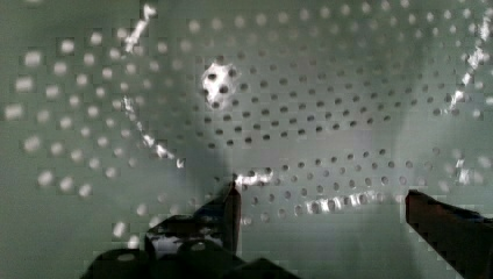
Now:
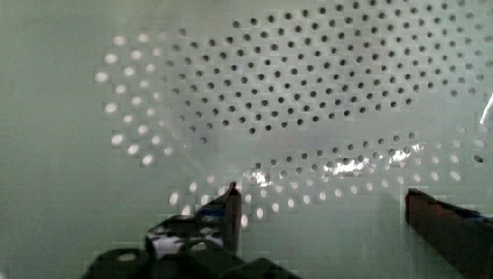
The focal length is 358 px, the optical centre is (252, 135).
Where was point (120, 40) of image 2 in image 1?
out of view
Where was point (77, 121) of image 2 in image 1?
out of view
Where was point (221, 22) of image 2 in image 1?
out of view
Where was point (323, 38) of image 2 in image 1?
out of view
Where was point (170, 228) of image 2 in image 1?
on the gripper
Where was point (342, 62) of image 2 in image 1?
out of view
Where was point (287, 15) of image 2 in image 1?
out of view
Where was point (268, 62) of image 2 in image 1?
out of view
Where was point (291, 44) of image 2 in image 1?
out of view
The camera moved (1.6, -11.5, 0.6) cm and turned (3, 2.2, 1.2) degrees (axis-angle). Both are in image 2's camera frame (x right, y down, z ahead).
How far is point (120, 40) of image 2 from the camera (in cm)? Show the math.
In image 1: out of view, so can't triangulate
Depth by eye ≈ 16.7 cm
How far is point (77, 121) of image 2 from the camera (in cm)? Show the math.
In image 1: out of view, so can't triangulate
Depth by eye ≈ 16.7 cm
